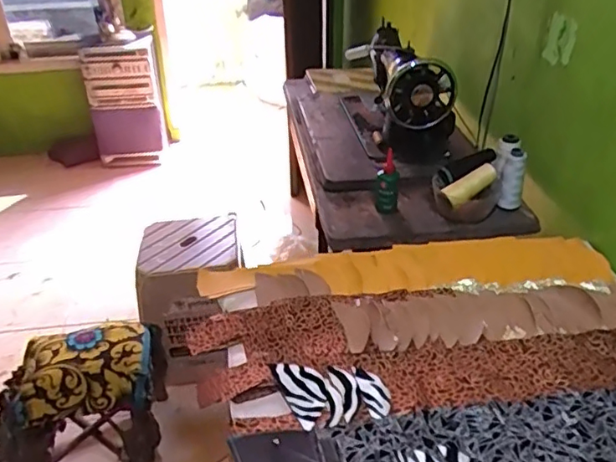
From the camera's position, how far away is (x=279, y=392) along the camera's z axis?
2.323 ft

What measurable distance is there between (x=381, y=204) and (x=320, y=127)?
39.1 cm

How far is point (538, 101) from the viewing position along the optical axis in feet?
3.76

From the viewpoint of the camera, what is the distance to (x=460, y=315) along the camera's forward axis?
81.4 cm

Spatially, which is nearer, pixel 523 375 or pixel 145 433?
pixel 523 375

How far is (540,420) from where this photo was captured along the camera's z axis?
649 mm

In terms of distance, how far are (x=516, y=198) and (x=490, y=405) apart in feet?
1.71

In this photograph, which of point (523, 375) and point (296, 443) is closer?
point (296, 443)

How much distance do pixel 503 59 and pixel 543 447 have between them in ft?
2.87

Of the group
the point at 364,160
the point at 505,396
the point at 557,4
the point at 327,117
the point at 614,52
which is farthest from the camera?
the point at 327,117

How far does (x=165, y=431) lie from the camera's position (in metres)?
1.55

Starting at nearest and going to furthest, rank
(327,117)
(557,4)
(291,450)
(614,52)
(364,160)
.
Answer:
(291,450)
(614,52)
(557,4)
(364,160)
(327,117)

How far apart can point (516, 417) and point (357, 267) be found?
325 millimetres

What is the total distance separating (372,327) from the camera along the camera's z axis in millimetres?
786

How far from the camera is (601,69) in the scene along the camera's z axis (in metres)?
0.94

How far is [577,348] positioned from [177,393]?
1275 millimetres

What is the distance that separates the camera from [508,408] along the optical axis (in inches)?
26.17

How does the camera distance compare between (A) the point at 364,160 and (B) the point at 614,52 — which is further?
(A) the point at 364,160

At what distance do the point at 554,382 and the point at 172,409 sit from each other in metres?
1.30

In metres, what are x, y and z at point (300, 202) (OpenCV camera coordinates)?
(-0.039, -0.137, 2.779)

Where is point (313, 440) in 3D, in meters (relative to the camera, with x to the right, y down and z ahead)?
(0.006, 0.236, 0.639)

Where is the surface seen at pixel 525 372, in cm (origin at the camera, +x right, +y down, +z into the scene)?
(27.5, 17.9, 72.0)

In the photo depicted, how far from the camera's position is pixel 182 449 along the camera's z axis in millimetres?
1508
